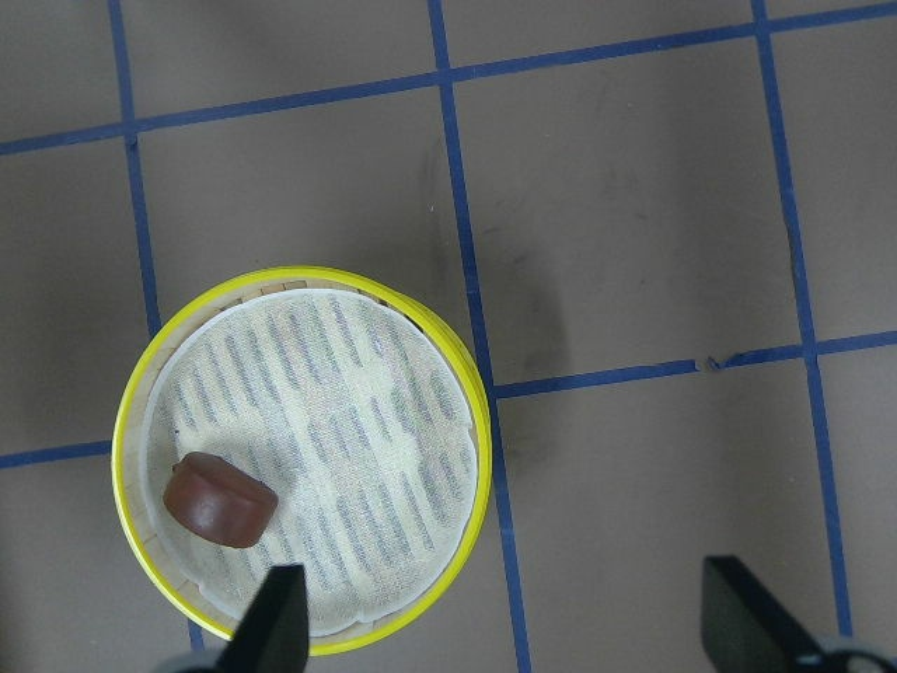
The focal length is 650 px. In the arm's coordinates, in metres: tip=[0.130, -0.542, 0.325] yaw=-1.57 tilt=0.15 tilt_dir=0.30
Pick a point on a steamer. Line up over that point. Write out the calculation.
Steamer: at (352, 407)
Going straight down, the gripper lands at: (492, 461)
Error right in the image ≈ -0.085 m
Error up in the image ≈ 0.029 m
Image right, in the arm's axes = (cos(yaw), sin(yaw)) = (cos(-1.57), sin(-1.57)) = (0.001, -1.000)
Image up, in the arm's axes = (-sin(yaw), cos(yaw)) = (1.000, 0.001)
Move = error right * image right + error up * image up = -0.085 * (0.001, -1.000) + 0.029 * (1.000, 0.001) = (0.029, 0.085) m
Target = tip + move = (0.130, -0.542) + (0.029, 0.085) = (0.159, -0.457) m
Length of the move = sqrt(0.029^2 + 0.085^2) = 0.090 m
Lined up before moving (within 0.02 m)? 0.090 >= 0.02, so no
